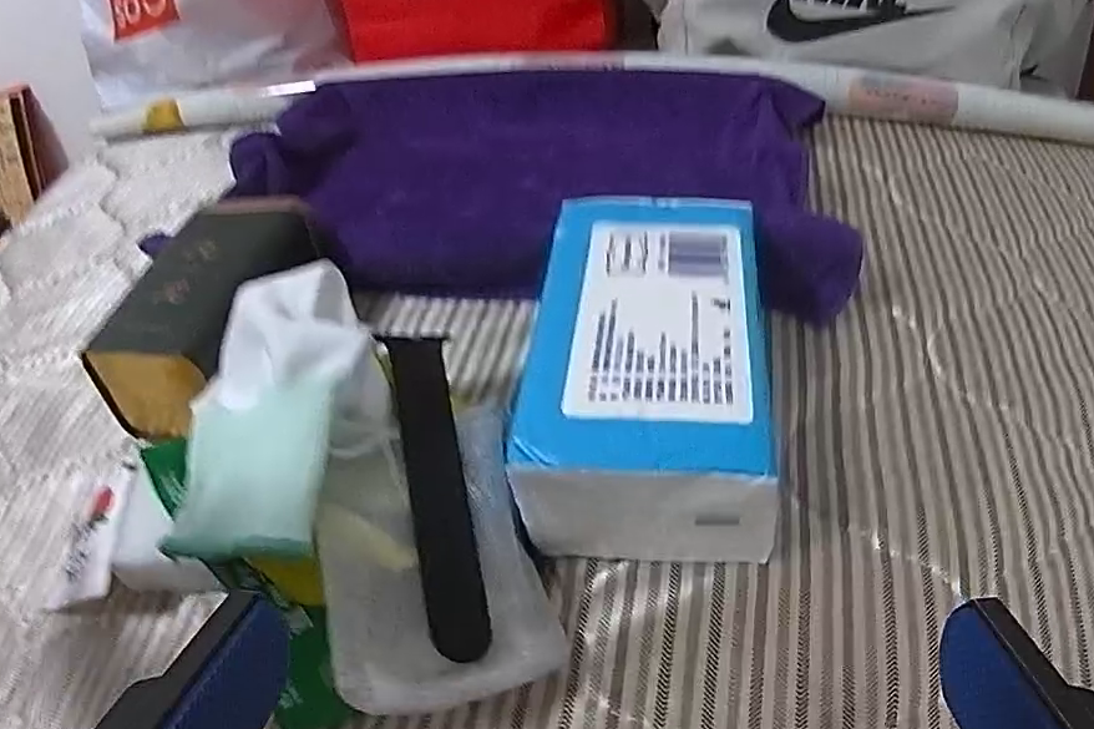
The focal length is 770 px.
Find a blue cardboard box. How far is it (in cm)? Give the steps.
Location: (663, 343)
Edges: (519, 379), (771, 382)
Apparent span = √((771 − 519)² + (382 − 379)²) = 252 px
Real span ≈ 9.0 cm
Depth = focal length × real span ÷ apparent span = 770 × 9.0 ÷ 252 = 27.5 cm
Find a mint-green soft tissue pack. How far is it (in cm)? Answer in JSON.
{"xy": [264, 443], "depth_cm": 24.2}
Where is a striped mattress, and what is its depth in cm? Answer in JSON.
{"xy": [1037, 405], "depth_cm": 33.2}
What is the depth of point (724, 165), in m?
0.469
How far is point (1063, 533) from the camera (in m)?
0.281
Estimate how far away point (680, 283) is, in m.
0.305
